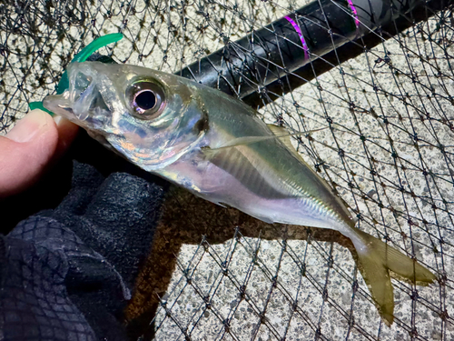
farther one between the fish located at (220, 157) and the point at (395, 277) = The point at (395, 277)
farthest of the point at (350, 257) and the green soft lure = The point at (350, 257)
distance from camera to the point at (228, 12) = 0.190 metres
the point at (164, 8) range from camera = 0.191 metres
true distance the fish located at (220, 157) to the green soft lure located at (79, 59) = 0.056 metres
